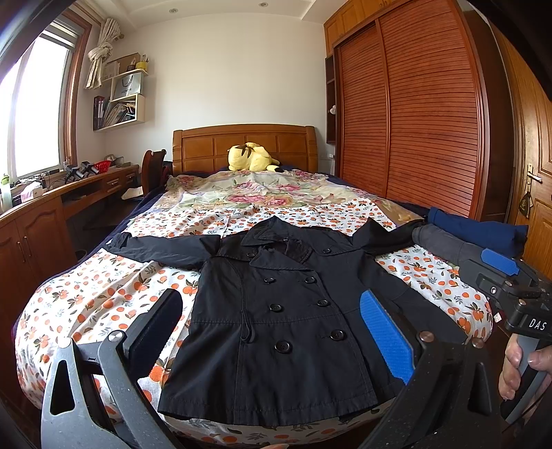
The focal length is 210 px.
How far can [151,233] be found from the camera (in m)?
0.740

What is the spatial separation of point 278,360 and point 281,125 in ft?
6.814

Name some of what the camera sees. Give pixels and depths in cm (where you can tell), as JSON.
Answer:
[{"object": "wardrobe", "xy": [414, 121], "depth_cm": 86.0}, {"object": "black double-breasted coat", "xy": [276, 311], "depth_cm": 37.1}, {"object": "floral quilt", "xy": [262, 193], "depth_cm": 131.1}, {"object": "bed", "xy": [86, 297]}, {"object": "yellow plush toy", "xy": [252, 157], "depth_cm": 176.0}]

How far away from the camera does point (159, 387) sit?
0.668 feet

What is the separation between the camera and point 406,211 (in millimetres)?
832

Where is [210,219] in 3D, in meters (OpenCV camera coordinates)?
(-0.245, -0.053, 0.846)

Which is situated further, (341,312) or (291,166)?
(291,166)

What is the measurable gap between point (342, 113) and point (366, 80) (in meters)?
0.443

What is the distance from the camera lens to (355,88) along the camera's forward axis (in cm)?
133.9

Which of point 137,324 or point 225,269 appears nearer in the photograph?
point 137,324

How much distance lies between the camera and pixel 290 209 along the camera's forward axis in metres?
1.009

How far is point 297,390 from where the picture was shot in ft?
0.726

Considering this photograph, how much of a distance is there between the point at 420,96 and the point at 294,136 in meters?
1.354

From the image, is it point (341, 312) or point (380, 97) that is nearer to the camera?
point (341, 312)

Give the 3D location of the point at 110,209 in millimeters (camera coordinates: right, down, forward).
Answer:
(-1247, -182, 1315)

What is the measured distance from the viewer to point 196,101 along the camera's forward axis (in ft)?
5.671

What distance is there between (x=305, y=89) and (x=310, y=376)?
2.350m

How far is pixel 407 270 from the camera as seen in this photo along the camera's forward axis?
486 mm
